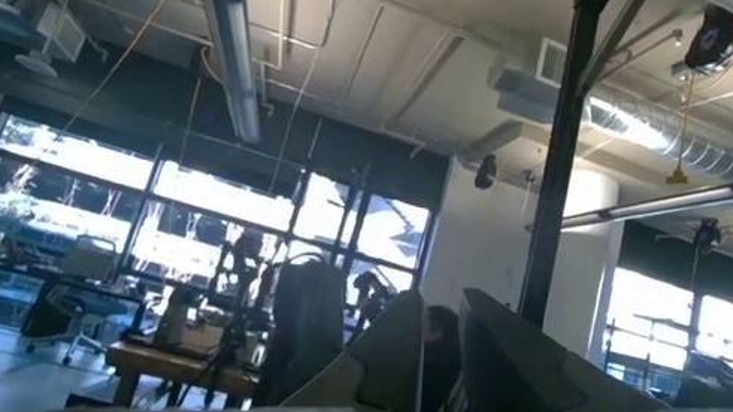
- the surface at [317, 136] distance from lens: 4.98 metres
- more distant: the surface at [50, 253] or the surface at [439, 172]: The surface at [439, 172]
- camera-to-surface at [244, 227] distance: 4.65 metres
